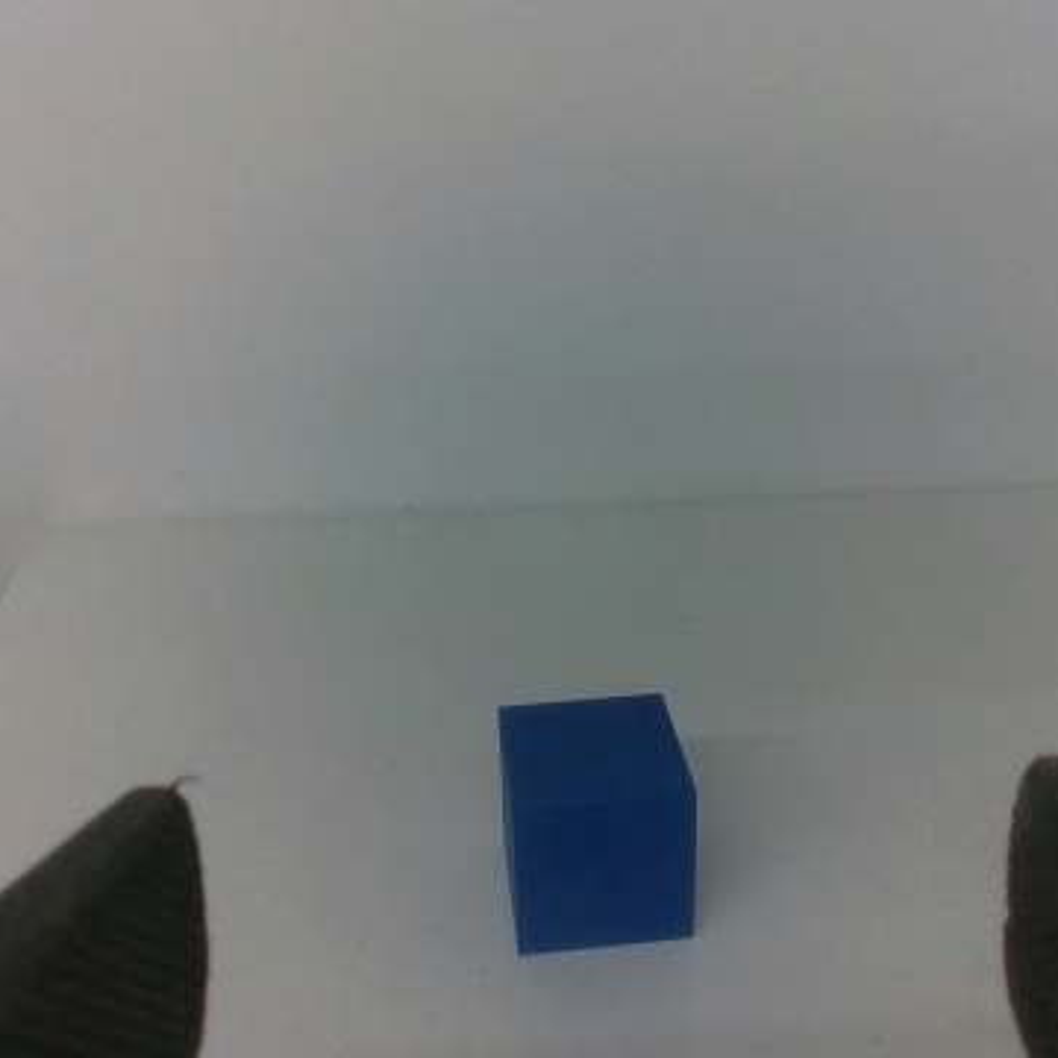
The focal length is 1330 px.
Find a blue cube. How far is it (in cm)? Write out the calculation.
Position in the image: (598, 818)
Edges: (591, 701), (611, 944)
Span in the image = sqrt((611 - 591)^2 + (944 - 701)^2) = 244 px
Real span: about 6.8 cm
Distance = focal length * real span / span in the image = 1330 * 6.8 / 244 = 37.1 cm
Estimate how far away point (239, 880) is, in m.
0.406
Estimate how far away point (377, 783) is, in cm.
44.9
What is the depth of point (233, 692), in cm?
50.3
